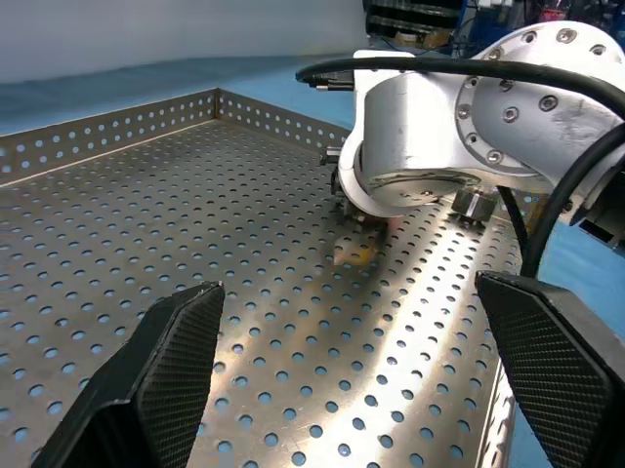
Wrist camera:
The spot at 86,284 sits 9.1 in from the camera.
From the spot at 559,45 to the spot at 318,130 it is 11.7 in.
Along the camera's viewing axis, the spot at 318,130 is 16.6 in out.
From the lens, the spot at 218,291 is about 4.0 in away.
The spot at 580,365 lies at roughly 2.6 in from the camera.
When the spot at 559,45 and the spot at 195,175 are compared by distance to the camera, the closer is the spot at 559,45.
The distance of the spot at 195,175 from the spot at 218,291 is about 11.0 in.
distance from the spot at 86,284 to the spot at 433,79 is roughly 8.8 in
